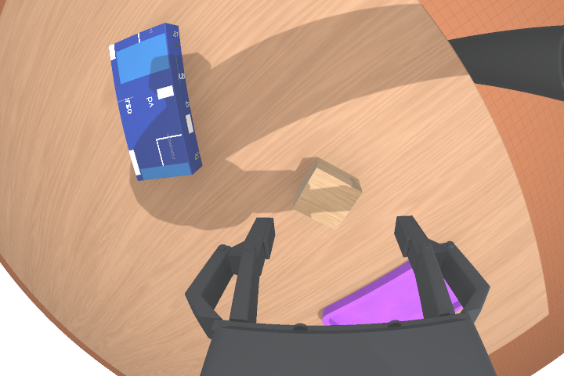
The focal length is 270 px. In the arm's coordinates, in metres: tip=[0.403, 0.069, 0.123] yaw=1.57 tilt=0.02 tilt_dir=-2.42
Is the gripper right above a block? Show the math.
Block: pixel (327, 193)
Going straight down, the gripper lands at: (333, 191)
Gap right in the image ≈ -0.005 m
Gap up in the image ≈ -0.003 m
Image right, in the arm's axes = (cos(yaw), sin(yaw)) = (cos(1.57), sin(1.57)) = (0.001, 1.000)
Image up, in the arm's axes = (-sin(yaw), cos(yaw)) = (-1.000, 0.001)
Move = gap right × image right + gap up × image up = -0.005 × (0.001, 1.000) + (-0.003) × (-1.000, 0.001) = (0.003, -0.005) m
Target = tip + move = (0.403, 0.069) + (0.003, -0.005) = (0.406, 0.064) m
Distance to move = √(0.003² + (-0.005)²) = 0.006 m
Lined up (within 0.02 m)? 0.006 < 0.02, so yes
